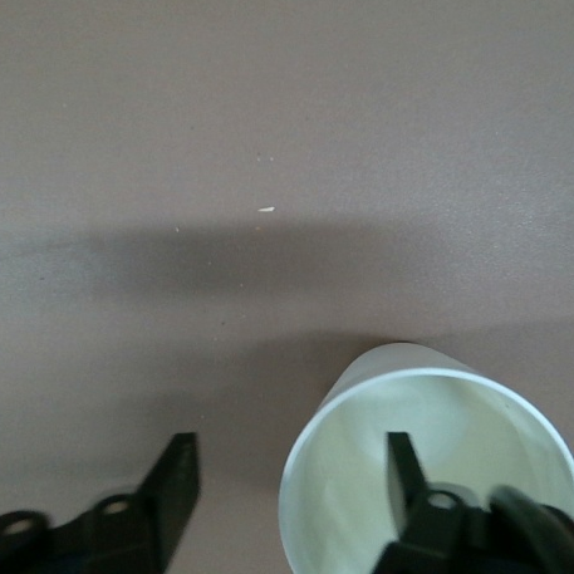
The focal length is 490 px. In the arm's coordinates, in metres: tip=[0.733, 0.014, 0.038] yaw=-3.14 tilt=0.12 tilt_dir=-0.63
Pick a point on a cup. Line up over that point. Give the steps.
Cup: pixel (481, 438)
Going straight down, the gripper lands at: (288, 451)
Offset right in the picture ≈ 0.069 m
Offset up in the picture ≈ -0.003 m
Picture right, in the arm's axes = (cos(yaw), sin(yaw)) = (cos(-3.14), sin(-3.14)) = (-1.000, -0.002)
Picture up, in the arm's axes = (-sin(yaw), cos(yaw)) = (0.002, -1.000)
Move = offset right · picture right + offset up · picture up = 0.069 · (-1.000, -0.002) + (-0.003) · (0.002, -1.000) = (-0.069, 0.003) m
Goal = tip + move = (0.733, 0.014) + (-0.069, 0.003) = (0.664, 0.017) m
Length of the move = √((-0.069)² + 0.003²) = 0.069 m
Lined up to begin with (within 0.02 m)? 0.069 ≥ 0.02, so no
